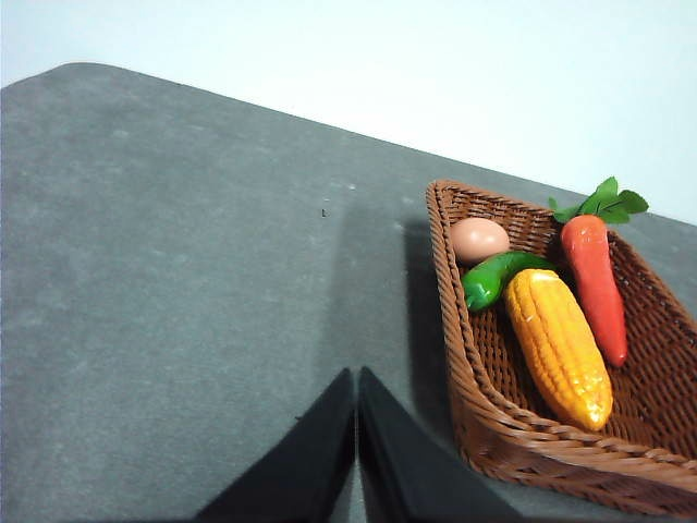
### How far away from the fingertips is the egg @ (480,239), in centimetres? No need to be exact. Number only.
32

### Report the distance the basket @ (635,465) lies ahead of the fingertips along the gripper's heading. (in centimetres) No need to be exact. Number only.
7

### In the wrist camera, up or down from the end effector centerline, how far is the basket @ (635,465), in centimetres? No need to be exact.
9 down

### How far apart are the fingertips and the green pepper @ (485,282), in centimetres? No need to be exact. Number only.
26

### Could you estimate how far the corn @ (564,362) is from the fingertips of the gripper, in centimetres? No need to be exact. Number only.
21

### Where's the basket @ (635,465) relative to the claw, left or right?
right

